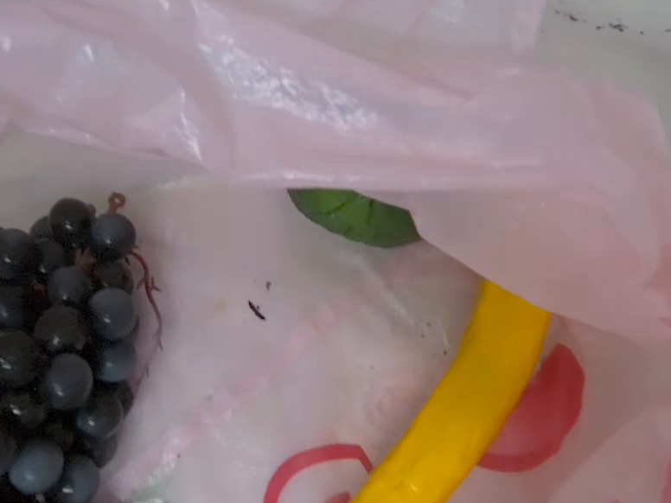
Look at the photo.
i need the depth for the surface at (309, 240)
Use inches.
10.4 inches
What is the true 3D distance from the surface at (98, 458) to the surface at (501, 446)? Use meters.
0.162 meters
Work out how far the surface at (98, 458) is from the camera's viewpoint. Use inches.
8.7 inches
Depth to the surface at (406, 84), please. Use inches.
5.6 inches
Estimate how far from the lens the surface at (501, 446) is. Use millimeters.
238 millimeters
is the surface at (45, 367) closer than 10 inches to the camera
Yes
